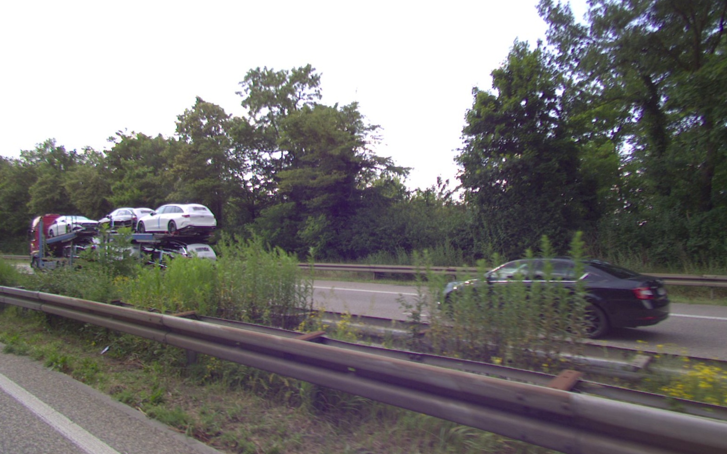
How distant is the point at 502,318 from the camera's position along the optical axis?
429 inches

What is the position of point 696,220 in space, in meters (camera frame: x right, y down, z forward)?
(11.86, -0.21, 17.00)

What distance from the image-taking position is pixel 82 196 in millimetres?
42394

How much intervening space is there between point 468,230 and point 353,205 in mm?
8042

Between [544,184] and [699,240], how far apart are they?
5.98m

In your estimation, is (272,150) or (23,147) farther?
(23,147)

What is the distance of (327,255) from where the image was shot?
26330mm

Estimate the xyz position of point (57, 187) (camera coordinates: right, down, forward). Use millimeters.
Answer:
(-33755, -4195, 50060)

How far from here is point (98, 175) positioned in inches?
1781

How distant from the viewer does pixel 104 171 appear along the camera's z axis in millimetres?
44838

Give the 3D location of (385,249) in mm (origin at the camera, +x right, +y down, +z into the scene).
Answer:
(1134, 1155, 24545)

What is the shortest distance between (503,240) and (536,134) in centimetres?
447

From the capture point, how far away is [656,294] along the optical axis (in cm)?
784

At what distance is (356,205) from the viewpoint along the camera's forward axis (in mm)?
27591

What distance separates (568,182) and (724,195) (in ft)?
19.5

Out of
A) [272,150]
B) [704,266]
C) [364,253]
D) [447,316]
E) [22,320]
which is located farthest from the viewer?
[272,150]

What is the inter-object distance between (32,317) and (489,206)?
17.5 metres

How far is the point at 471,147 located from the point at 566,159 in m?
5.63

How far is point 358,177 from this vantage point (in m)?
25.1

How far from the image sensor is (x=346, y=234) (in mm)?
26346

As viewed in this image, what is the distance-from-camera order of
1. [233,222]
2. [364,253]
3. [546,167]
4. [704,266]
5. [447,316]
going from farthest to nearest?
[364,253], [233,222], [546,167], [704,266], [447,316]

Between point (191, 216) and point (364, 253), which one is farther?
point (364, 253)

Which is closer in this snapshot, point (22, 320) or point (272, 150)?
point (22, 320)
